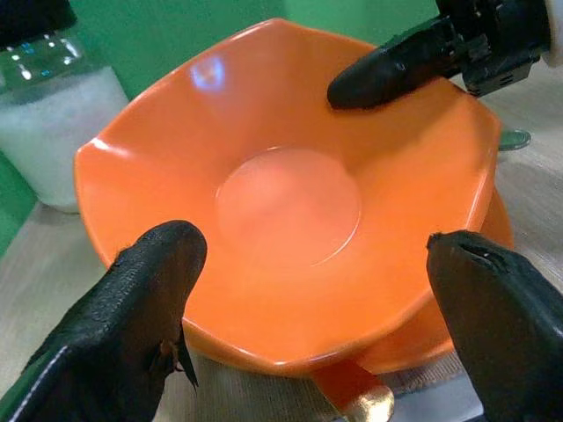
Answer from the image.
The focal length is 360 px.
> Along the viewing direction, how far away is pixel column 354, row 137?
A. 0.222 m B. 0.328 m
A
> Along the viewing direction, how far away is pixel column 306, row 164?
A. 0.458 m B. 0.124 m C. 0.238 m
C
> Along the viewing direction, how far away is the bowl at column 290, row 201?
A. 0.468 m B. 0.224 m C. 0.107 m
B
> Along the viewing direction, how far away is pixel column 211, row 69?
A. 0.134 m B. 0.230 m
B
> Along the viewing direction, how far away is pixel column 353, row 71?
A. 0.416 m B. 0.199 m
B
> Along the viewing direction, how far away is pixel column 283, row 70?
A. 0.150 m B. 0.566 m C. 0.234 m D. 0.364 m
C
